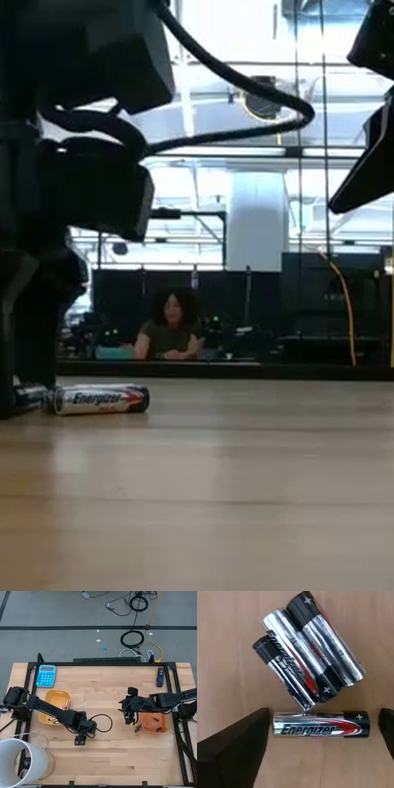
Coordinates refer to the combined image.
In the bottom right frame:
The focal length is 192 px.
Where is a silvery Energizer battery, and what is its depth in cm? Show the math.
Pixel: (319, 730)
Edges: (273, 724), (369, 724)
Apparent size = 369 - 273 = 96 px
Physical size ~ 4.7 cm
Depth = focal length * physical size / apparent size = 192 * 4.7 / 96 = 9.4 cm
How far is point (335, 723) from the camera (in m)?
0.094
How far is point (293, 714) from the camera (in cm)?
9.8
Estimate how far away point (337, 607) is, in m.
0.091
